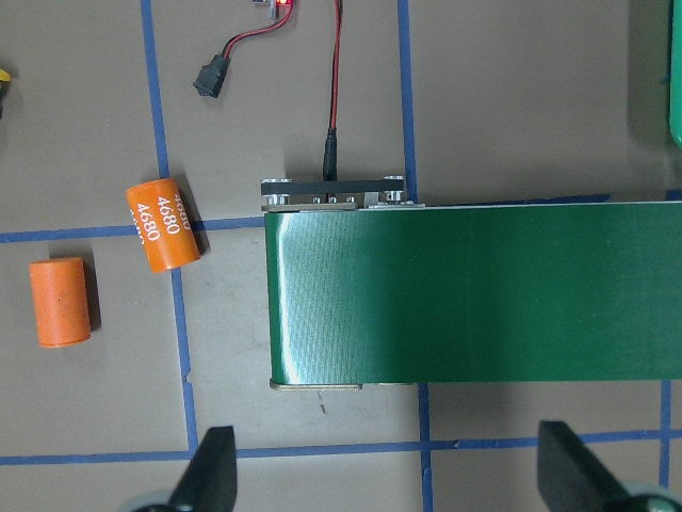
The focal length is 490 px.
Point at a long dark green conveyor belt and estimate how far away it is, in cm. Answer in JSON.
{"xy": [562, 292], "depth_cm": 40.7}
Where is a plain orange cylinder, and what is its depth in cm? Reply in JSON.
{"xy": [58, 280], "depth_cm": 46.5}
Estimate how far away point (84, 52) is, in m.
0.47
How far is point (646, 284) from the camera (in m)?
0.40
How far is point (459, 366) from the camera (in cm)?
41.7
